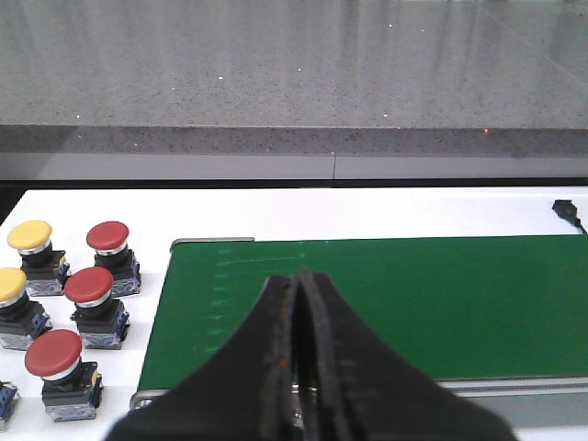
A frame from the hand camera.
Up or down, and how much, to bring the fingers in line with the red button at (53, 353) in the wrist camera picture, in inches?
down: 5.7
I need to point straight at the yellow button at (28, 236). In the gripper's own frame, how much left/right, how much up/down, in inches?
left: 9.7; down: 4.3
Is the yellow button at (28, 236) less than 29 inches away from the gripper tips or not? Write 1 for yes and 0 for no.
1
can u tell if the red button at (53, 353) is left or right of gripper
left
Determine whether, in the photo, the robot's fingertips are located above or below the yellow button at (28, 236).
below
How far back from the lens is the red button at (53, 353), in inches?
13.0
